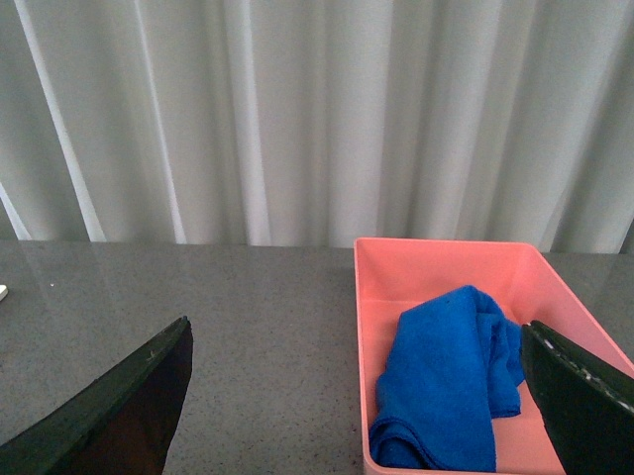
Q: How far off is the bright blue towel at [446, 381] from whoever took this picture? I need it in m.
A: 0.390 metres.
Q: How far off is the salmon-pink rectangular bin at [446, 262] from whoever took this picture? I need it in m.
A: 0.561 metres.
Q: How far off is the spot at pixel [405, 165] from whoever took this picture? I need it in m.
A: 0.686 metres.
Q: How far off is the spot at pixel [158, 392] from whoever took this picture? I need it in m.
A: 0.082 metres.
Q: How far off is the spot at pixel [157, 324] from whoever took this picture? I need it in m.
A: 0.557 metres.
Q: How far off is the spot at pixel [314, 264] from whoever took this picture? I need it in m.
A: 0.702 metres.
